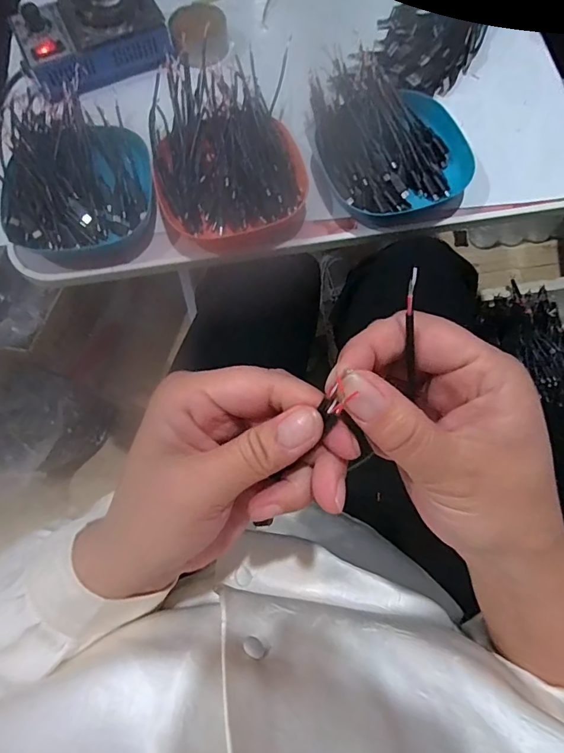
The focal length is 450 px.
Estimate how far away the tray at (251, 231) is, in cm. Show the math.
Opposite edges: (165, 224), (306, 168)
Real size ≈ 14.9 cm
Size in pixels = sqrt((306 - 165)^2 + (224 - 168)^2) = 152 px
Distance = focal length * real size / size in pixels = 450 * 14.9 / 152 = 44.1 cm
